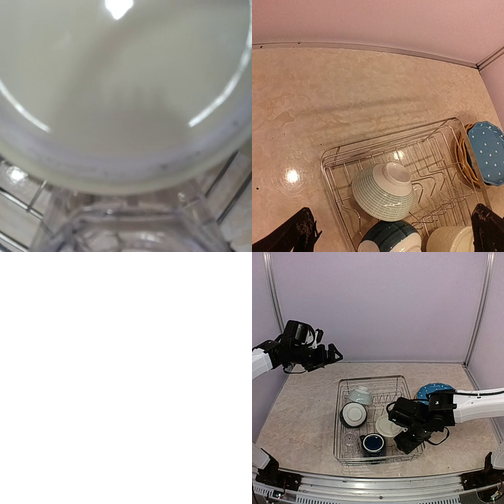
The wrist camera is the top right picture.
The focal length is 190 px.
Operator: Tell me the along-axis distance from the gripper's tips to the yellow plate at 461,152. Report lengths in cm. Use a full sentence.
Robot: To be level with the yellow plate at 461,152, the gripper must still advance 31.6 centimetres.
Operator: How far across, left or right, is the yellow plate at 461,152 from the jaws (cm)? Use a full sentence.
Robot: The side-to-side move that centers the gripper on the yellow plate at 461,152 is 18.7 centimetres right.
